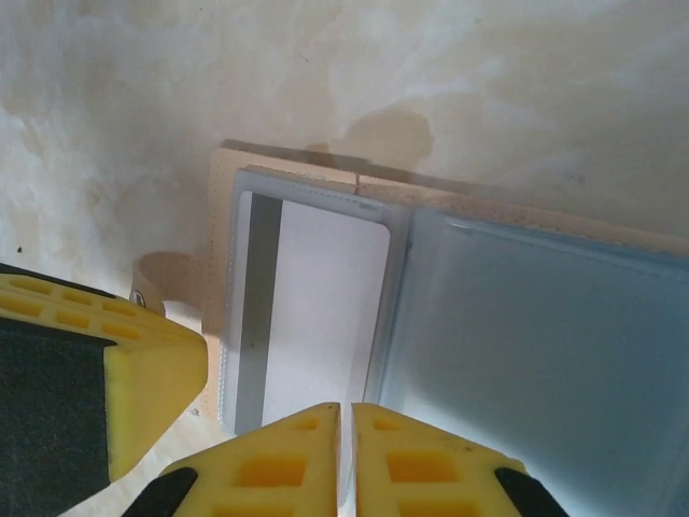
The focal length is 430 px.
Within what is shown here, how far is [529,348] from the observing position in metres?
0.09

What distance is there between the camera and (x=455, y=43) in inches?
3.80

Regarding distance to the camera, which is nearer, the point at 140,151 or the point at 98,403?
the point at 98,403

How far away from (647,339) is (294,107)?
104mm

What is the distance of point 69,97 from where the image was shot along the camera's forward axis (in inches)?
7.68

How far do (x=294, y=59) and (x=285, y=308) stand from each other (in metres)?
0.07

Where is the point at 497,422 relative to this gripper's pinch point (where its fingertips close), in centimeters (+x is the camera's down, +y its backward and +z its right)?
(0.2, -0.4, 3.5)

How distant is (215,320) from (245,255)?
32mm

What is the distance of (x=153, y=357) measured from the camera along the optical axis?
109mm

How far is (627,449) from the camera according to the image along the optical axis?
0.274ft

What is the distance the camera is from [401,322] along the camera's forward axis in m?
0.11

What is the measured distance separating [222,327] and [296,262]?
4.5 cm

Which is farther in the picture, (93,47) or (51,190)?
(51,190)

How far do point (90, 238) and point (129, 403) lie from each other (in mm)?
131

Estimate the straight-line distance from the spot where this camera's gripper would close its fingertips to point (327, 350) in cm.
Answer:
3.0

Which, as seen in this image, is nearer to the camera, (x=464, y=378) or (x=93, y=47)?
(x=464, y=378)

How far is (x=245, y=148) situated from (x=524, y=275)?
0.310 feet

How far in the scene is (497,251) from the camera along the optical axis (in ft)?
0.30

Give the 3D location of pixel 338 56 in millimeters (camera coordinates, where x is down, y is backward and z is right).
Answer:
(-56, -114, -2)

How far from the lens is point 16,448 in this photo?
3.62 inches

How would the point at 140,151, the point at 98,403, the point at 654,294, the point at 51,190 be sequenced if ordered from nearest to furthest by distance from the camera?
the point at 654,294, the point at 98,403, the point at 140,151, the point at 51,190

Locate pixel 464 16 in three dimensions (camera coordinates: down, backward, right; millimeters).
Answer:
(-56, -95, 27)

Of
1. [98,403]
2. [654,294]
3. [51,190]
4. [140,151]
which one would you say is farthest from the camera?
[51,190]

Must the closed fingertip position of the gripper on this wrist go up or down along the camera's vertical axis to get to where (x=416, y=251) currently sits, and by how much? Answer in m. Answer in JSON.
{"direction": "up", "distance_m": 0.038}

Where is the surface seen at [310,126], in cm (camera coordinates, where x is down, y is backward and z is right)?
(-4.0, -12.3, -1.0)

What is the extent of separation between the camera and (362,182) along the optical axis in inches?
4.55

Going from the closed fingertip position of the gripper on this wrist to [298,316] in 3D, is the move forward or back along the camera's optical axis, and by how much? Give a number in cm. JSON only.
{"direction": "forward", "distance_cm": 3.2}
